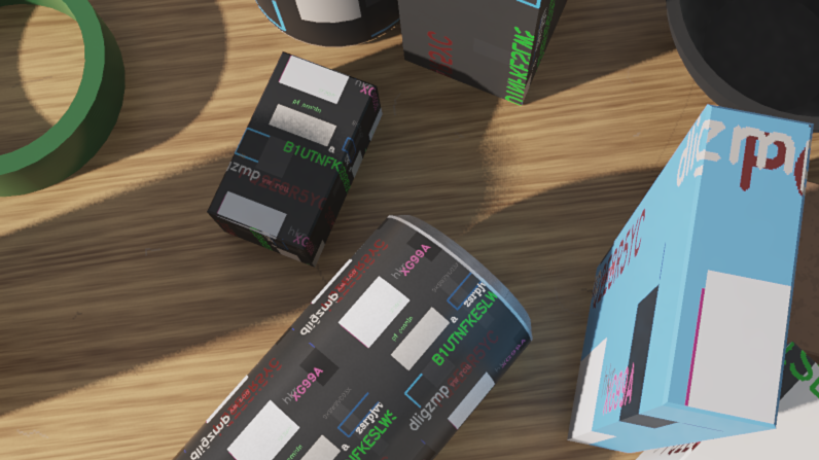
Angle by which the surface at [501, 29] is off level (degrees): 90°
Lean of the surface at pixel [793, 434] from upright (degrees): 90°
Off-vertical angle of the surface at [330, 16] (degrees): 0°
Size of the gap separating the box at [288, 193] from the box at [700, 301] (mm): 101 mm
